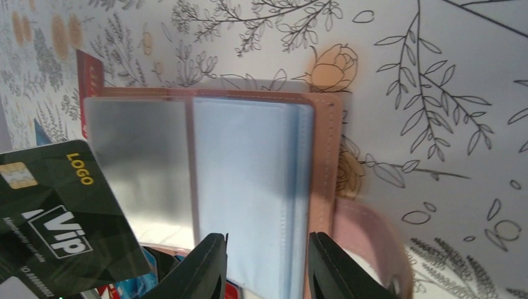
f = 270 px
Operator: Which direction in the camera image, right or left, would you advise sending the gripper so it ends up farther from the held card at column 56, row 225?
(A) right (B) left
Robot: A
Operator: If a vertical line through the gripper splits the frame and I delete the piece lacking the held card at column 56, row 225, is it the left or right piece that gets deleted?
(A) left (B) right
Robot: B
